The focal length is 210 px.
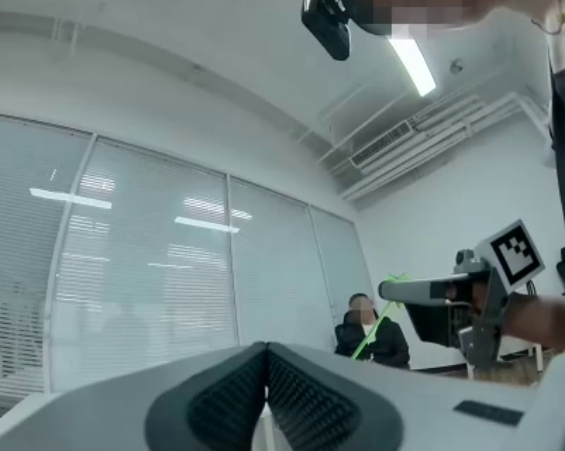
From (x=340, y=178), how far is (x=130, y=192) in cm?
323.4

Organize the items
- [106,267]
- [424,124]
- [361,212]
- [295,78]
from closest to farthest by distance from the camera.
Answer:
[106,267], [295,78], [424,124], [361,212]

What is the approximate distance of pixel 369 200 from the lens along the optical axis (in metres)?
3.45

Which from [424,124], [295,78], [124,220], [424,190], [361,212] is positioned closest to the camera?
[124,220]

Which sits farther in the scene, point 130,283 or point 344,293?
point 344,293

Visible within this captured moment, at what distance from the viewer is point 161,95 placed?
1.68 m

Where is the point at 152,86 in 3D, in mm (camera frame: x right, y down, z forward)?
(-1221, -1372, 1643)

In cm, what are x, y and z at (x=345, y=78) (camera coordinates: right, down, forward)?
(77.5, -174.2, 223.0)

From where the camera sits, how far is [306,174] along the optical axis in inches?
113.92

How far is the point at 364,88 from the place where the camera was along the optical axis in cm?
234.1

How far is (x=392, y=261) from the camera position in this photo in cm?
289.9

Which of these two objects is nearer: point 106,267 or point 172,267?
point 106,267

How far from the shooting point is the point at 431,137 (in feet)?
8.11

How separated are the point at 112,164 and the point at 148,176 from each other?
269 mm

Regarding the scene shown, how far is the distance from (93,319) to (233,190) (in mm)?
1395

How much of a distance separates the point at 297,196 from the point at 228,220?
1069 mm

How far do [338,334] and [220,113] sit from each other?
259.3 centimetres

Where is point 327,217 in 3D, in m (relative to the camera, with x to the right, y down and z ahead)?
(0.593, -0.104, 2.783)

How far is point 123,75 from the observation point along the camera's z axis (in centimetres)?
144.1

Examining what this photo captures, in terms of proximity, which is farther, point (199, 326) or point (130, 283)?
point (199, 326)

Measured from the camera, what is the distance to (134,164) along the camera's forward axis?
1271 millimetres

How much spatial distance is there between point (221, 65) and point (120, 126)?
1222 mm

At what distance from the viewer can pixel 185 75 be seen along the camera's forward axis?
6.451 feet
